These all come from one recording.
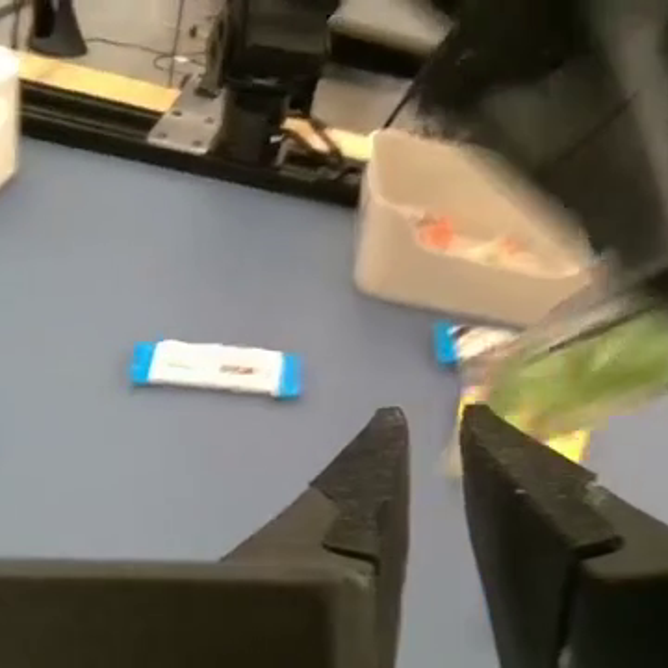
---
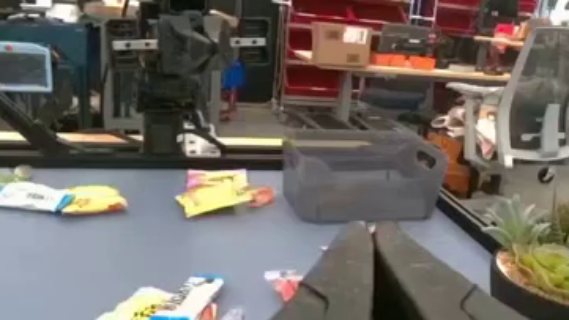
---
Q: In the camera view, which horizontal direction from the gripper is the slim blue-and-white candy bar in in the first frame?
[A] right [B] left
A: B
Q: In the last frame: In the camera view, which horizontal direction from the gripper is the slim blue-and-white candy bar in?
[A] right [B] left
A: B
